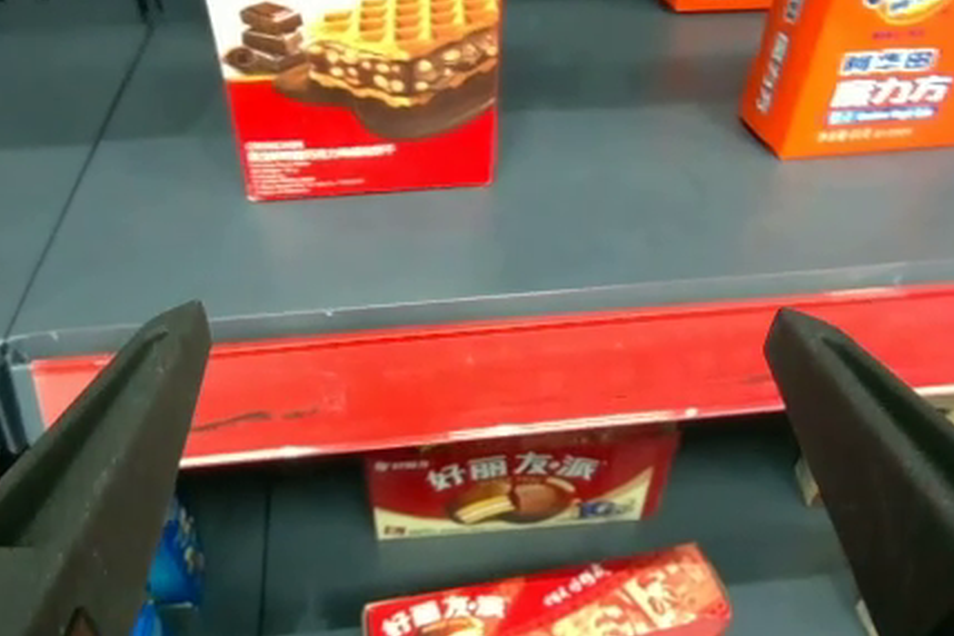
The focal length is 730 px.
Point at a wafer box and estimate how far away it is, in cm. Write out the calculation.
Location: (352, 30)
Endpoints: (223, 75), (497, 75)
Apparent size = 497 − 223 = 274 px
True size ≈ 10.4 cm
Distance from the camera = focal length × true size / apparent size = 730 × 10.4 / 274 = 27.7 cm
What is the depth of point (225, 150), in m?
0.331
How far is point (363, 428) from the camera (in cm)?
25.6
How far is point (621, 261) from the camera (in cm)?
26.4
